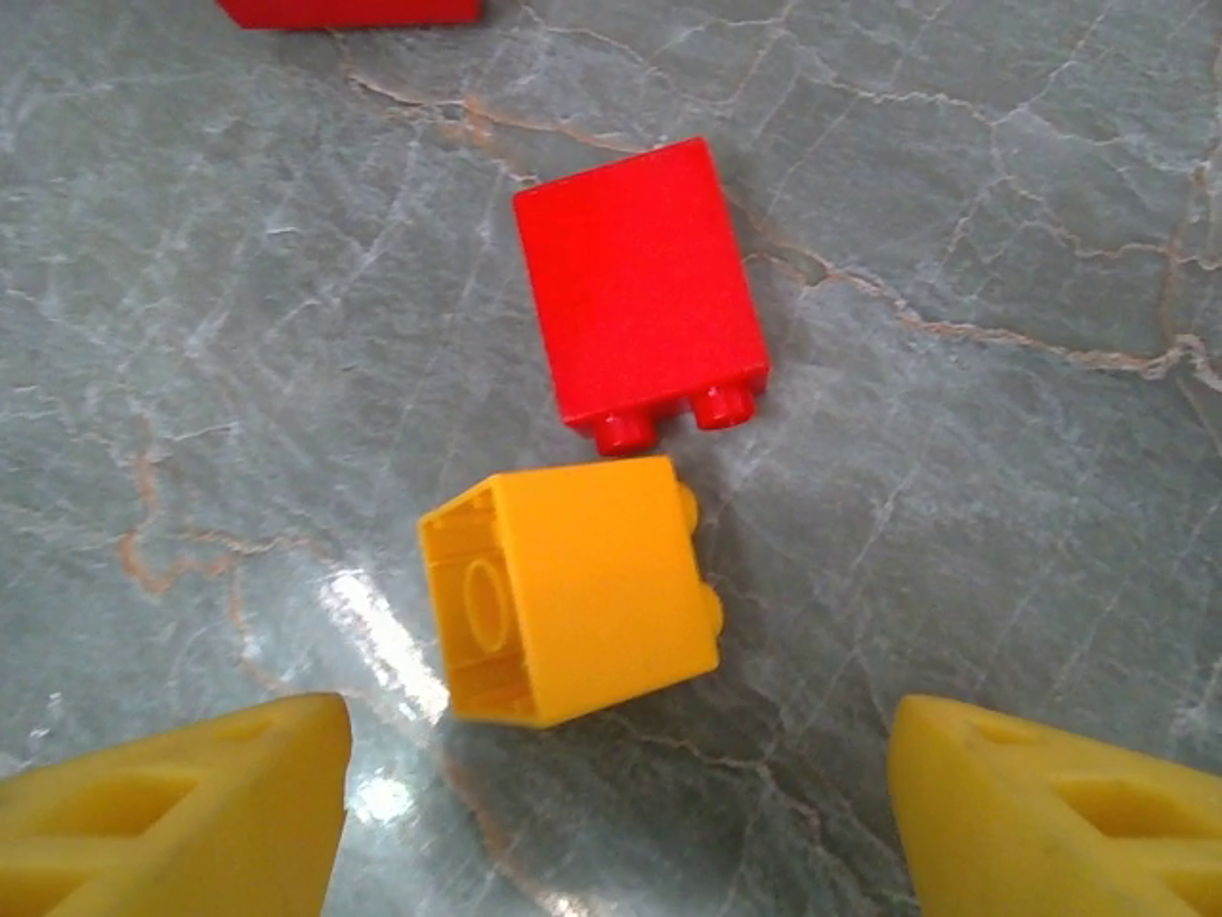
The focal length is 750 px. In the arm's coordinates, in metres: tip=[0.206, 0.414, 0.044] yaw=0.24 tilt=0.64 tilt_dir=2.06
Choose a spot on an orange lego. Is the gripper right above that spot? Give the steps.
Orange lego: at (575, 606)
Where the gripper would land: (650, 701)
Gap right in the picture ≈ -0.005 m
Gap up in the picture ≈ 0.016 m
Picture right, in the arm's axes = (cos(yaw), sin(yaw)) = (cos(0.24), sin(0.24)) = (0.971, 0.238)
Picture up, in the arm's axes = (-sin(yaw), cos(yaw)) = (-0.238, 0.971)
Move = gap right × picture right + gap up × picture up = -0.005 × (0.971, 0.238) + 0.016 × (-0.238, 0.971) = (-0.009, 0.014) m
New position = tip + move = (0.206, 0.414) + (-0.009, 0.014) = (0.197, 0.428) m
Distance to move = √((-0.009)² + 0.014²) = 0.017 m
Lined up (within 0.02 m)? 0.017 < 0.02, so yes
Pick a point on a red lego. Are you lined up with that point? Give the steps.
Red lego: at (642, 297)
Where the gripper would land: (650, 701)
Gap right in the picture ≈ 0.001 m
Gap up in the picture ≈ 0.060 m
Picture right, in the arm's axes = (cos(yaw), sin(yaw)) = (cos(0.24), sin(0.24)) = (0.971, 0.238)
Picture up, in the arm's axes = (-sin(yaw), cos(yaw)) = (-0.238, 0.971)
Move = gap right × picture right + gap up × picture up = 0.001 × (0.971, 0.238) + 0.060 × (-0.238, 0.971) = (-0.013, 0.058) m
New position = tip + move = (0.206, 0.414) + (-0.013, 0.058) = (0.193, 0.472) m
Distance to move = √((-0.013)² + 0.058²) = 0.059 m
Lined up (within 0.02 m)? 0.059 ≥ 0.02, so no
